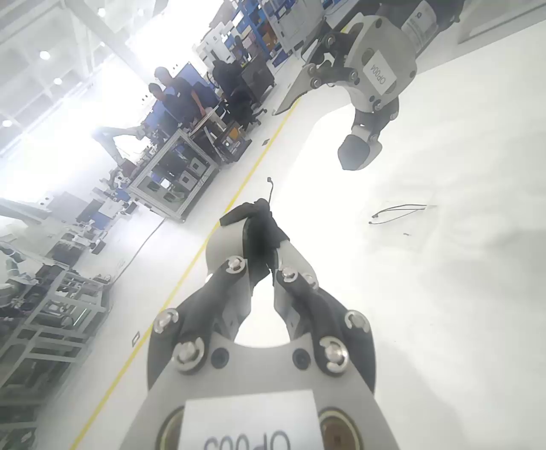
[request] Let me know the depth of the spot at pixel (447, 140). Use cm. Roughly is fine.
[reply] 38 cm
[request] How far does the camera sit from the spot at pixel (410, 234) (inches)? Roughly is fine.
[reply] 13 in
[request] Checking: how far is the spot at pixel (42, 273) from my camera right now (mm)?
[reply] 3136 mm
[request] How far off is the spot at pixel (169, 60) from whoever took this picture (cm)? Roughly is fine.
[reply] 466 cm
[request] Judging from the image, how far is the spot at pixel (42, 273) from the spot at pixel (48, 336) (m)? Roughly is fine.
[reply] 1.09 m
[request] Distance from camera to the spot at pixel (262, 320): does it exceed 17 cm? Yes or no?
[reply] yes
